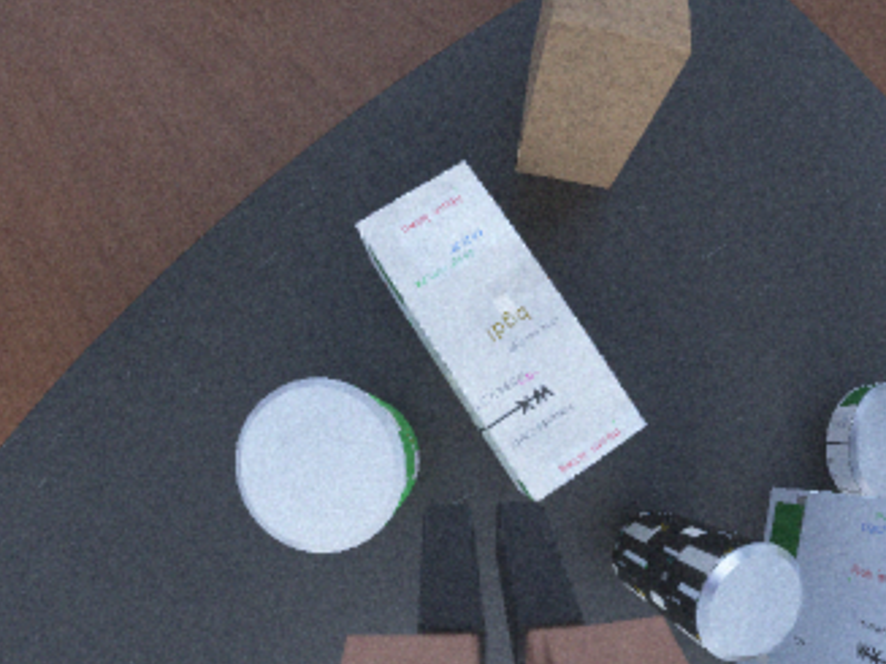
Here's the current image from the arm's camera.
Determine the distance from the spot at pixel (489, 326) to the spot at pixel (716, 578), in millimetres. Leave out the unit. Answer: 155
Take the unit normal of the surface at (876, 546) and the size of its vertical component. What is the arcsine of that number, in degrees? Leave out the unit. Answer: 0
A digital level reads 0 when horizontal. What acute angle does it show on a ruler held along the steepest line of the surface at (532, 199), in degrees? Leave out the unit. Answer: 0
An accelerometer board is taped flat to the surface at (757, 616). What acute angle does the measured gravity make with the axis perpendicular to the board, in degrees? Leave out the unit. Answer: 0
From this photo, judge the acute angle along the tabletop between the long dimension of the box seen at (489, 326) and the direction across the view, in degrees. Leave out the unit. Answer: 57
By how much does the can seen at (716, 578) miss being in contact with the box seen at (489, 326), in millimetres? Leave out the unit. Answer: 55
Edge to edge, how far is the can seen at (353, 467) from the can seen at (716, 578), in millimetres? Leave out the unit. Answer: 126
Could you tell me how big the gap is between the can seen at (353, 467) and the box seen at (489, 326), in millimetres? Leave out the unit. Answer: 33
